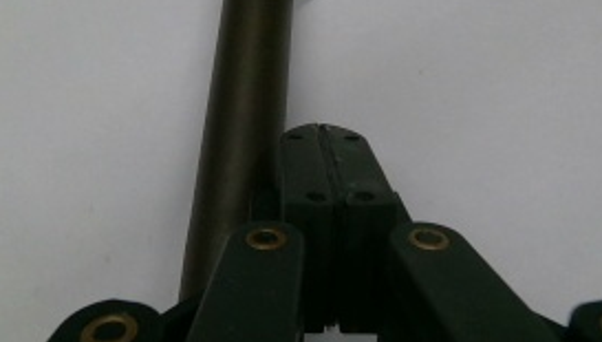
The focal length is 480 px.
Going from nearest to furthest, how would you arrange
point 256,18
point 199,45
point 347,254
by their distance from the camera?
point 347,254 → point 256,18 → point 199,45

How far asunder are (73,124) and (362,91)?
7.7 cm

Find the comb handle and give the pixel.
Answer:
(250, 76)

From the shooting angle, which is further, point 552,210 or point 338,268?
point 552,210

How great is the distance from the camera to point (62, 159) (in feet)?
0.396

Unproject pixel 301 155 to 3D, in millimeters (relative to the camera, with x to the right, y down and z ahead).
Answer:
(0, -3, 91)

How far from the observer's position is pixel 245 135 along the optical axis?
3.79 inches

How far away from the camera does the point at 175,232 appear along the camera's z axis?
113mm

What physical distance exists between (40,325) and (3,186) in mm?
37

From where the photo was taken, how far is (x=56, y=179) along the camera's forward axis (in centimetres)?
11.8

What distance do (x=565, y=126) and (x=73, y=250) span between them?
125mm

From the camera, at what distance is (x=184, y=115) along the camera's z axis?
0.125 m

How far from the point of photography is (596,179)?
0.117m

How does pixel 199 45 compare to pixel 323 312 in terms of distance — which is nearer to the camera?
pixel 323 312

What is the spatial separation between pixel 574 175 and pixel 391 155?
0.145ft

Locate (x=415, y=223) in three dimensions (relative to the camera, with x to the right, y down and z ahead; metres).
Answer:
(0.018, 0.008, 0.075)

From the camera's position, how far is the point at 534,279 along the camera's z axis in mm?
109

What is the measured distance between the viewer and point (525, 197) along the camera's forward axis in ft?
0.380
